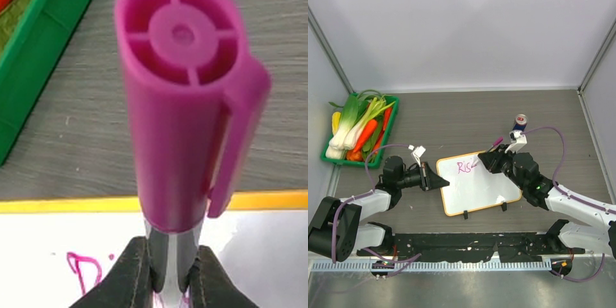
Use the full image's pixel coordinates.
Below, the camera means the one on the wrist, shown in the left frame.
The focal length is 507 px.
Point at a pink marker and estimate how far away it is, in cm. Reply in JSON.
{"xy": [182, 105], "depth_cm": 5.4}
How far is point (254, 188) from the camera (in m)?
0.347
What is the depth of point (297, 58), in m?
0.363
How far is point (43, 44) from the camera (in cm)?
53.4
